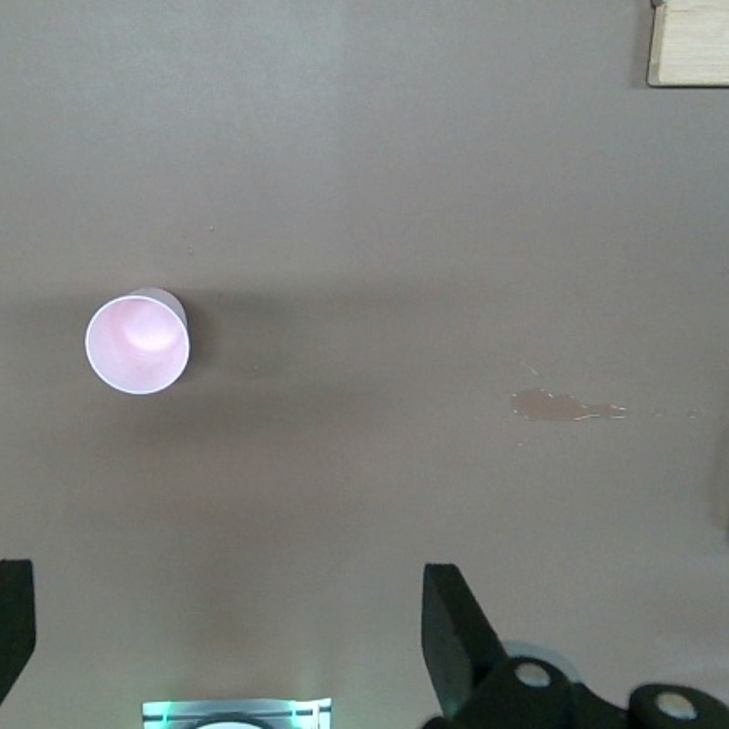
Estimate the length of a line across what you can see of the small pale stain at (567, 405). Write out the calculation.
True size ≈ 9.5 cm
Edge pixels: (512, 405), (612, 405)
Size in the image = 612 − 512 = 100 px
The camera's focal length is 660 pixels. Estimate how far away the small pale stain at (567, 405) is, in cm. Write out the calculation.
Depth = focal length × true size ÷ size in the image = 660 × 9.5 ÷ 100 = 62.7 cm
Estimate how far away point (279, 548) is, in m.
0.632
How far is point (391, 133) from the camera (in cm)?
53.4
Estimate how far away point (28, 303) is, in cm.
56.0
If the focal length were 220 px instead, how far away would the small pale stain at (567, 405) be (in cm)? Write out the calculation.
Depth = focal length × true size ÷ size in the image = 220 × 9.5 ÷ 100 = 20.9 cm
